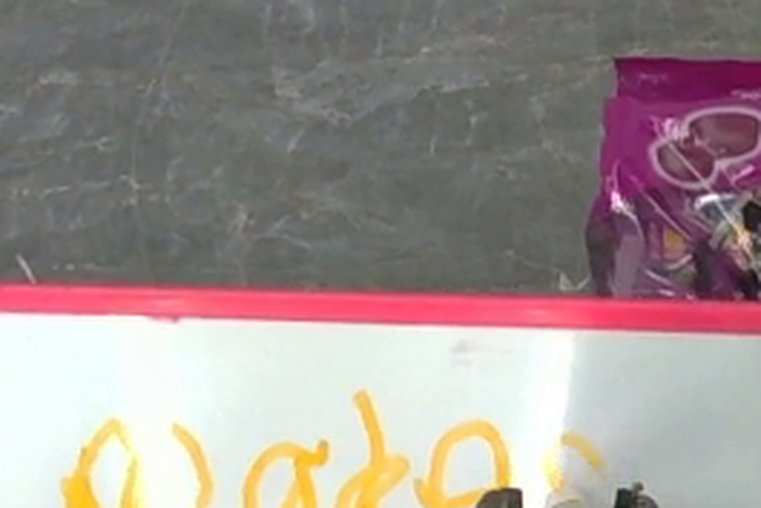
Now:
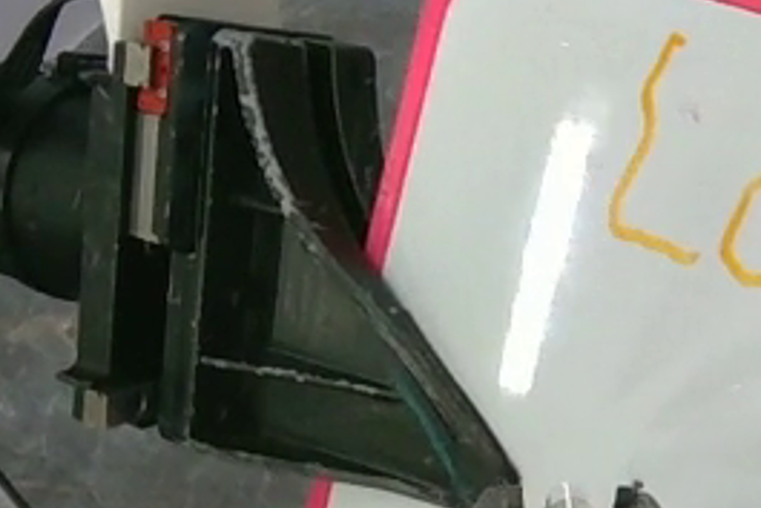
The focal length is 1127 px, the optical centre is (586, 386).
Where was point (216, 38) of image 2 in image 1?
moved
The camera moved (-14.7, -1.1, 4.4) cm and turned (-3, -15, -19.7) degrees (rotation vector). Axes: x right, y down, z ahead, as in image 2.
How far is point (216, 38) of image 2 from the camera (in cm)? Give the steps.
Same point in image 1: it moved, so can't triangulate
Estimated depth ≈ 24.6 cm
